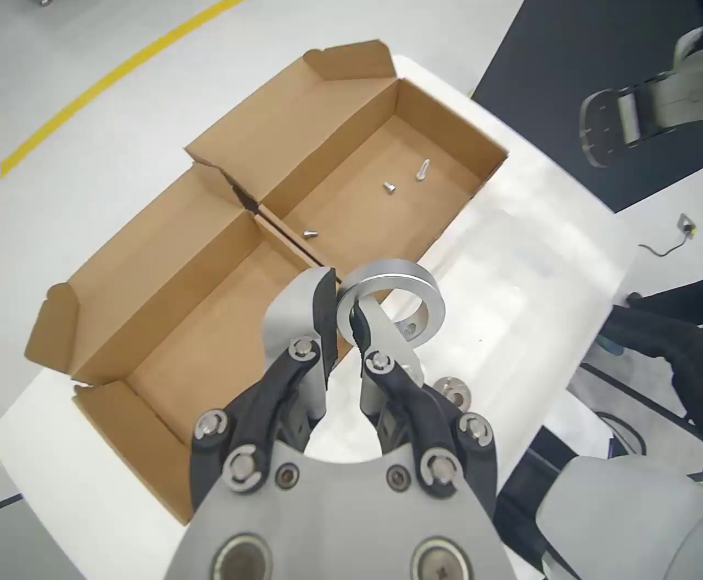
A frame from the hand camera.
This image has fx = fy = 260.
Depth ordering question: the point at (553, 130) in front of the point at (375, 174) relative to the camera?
no

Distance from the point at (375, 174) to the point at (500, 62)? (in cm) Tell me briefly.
approx 89.4 centimeters

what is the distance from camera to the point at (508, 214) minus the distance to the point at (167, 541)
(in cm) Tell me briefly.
Looks like 11.5 centimeters.

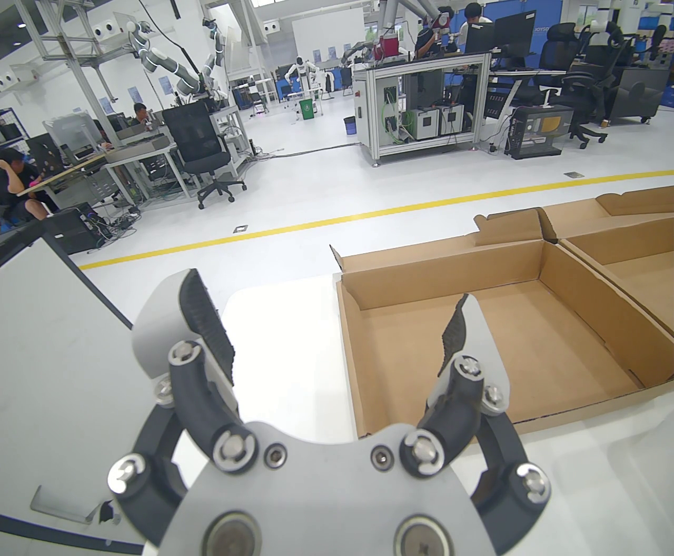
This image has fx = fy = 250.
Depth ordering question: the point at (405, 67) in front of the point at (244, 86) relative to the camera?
yes

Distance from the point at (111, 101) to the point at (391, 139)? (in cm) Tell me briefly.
approx 392.9 centimeters

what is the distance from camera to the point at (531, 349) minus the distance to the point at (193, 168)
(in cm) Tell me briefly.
Looks like -235.6 centimeters.

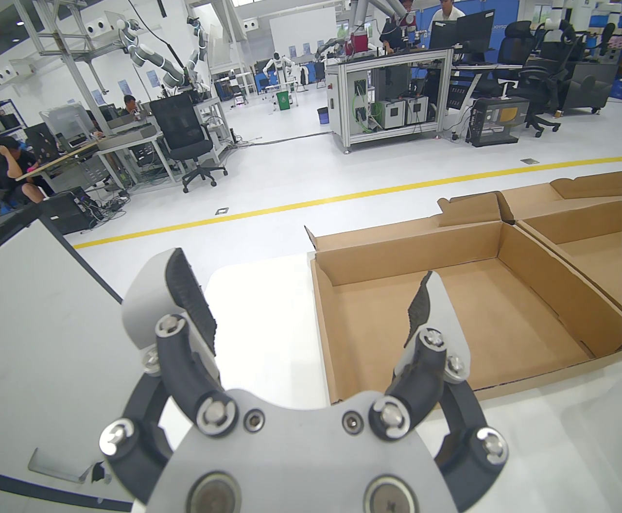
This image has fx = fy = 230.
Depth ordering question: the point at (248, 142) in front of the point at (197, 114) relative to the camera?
no

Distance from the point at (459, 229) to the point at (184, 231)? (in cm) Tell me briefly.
approx 219.1 centimeters

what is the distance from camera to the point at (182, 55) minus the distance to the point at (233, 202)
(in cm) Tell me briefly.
Looks like 90.1 centimeters.

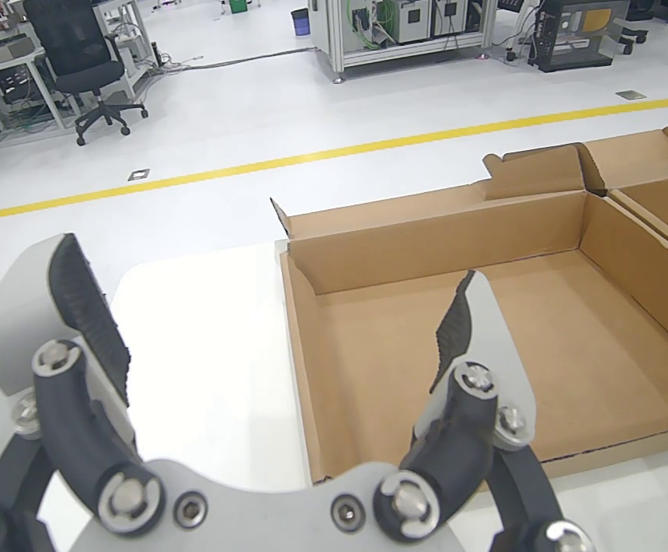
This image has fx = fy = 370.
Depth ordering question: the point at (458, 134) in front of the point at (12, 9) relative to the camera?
yes

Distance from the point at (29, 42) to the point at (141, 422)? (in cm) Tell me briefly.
approx 362.9 centimeters

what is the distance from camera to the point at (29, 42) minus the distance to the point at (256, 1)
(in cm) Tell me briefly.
Looks like -277.4 centimeters.

